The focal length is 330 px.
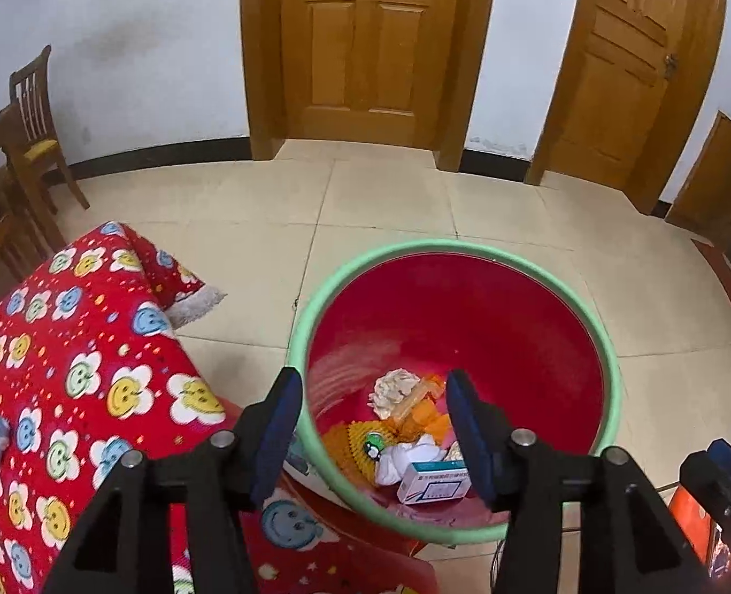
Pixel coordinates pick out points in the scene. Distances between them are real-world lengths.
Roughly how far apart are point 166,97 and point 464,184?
148.4 centimetres

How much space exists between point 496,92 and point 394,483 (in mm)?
1411

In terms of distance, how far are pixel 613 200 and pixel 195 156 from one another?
2.304m

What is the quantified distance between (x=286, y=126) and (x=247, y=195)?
532 mm

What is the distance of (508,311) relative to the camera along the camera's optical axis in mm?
302

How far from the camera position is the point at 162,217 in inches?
45.40

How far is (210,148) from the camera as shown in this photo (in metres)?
1.372

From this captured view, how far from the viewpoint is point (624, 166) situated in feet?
4.628

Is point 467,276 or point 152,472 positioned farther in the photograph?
point 467,276

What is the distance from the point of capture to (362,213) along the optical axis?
1.183m

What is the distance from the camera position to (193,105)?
119.4cm

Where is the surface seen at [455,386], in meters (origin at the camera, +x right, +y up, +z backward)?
(0.031, -0.031, -0.108)

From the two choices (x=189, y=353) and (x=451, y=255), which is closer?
(x=451, y=255)

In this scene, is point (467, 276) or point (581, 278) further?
point (581, 278)

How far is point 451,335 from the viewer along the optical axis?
375 millimetres

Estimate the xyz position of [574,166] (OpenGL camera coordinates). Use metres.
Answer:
(1.184, 0.744, -1.488)

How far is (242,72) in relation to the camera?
1.093m
